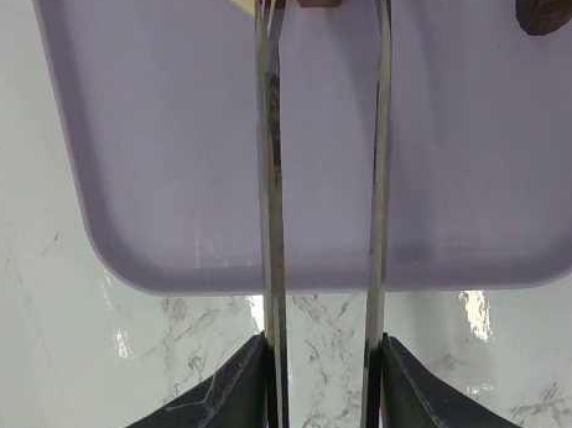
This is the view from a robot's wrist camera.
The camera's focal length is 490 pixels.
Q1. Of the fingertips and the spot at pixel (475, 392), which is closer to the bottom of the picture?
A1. the spot at pixel (475, 392)

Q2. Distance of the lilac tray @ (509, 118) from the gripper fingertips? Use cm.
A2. 11.6

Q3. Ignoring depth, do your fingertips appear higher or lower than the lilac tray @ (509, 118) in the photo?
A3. lower

